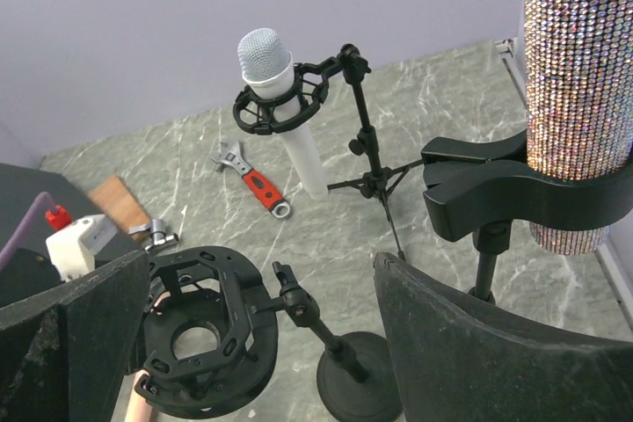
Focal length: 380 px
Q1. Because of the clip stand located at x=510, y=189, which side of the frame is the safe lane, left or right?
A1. left

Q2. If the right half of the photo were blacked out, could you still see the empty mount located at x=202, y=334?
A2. yes

